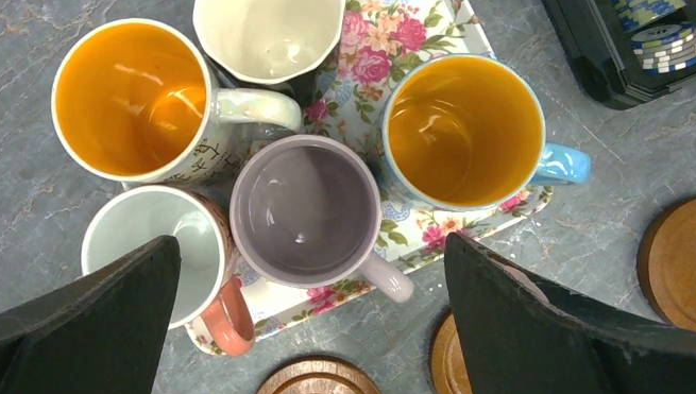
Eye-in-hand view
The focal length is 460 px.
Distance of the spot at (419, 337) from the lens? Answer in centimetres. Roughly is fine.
about 36 centimeters
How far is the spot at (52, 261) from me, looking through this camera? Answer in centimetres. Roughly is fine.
about 35 centimeters
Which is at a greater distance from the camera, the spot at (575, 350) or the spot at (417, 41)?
the spot at (417, 41)
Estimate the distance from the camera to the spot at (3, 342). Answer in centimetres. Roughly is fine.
about 6 centimeters
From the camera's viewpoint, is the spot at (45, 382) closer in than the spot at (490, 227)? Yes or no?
yes
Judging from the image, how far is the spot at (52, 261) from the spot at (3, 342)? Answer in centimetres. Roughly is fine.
about 34 centimeters
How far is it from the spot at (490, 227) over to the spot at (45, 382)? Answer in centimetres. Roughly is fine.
about 32 centimeters
